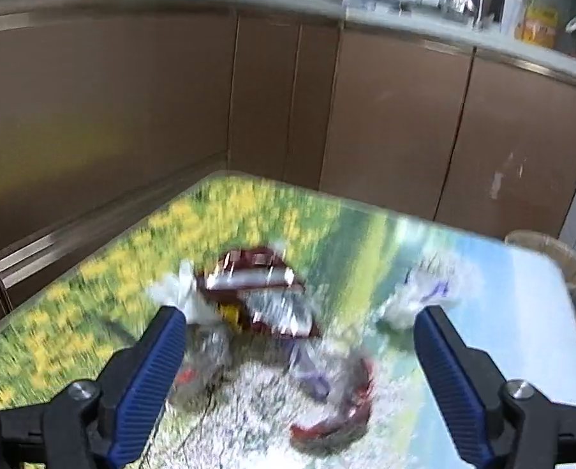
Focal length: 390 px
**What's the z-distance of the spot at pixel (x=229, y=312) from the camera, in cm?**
32.2

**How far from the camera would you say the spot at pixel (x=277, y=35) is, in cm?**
85.0

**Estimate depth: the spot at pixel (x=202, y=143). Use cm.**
76.1

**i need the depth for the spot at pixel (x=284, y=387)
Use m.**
0.308

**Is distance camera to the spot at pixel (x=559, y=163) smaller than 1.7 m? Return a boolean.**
true

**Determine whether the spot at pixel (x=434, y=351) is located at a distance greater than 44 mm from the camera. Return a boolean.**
true

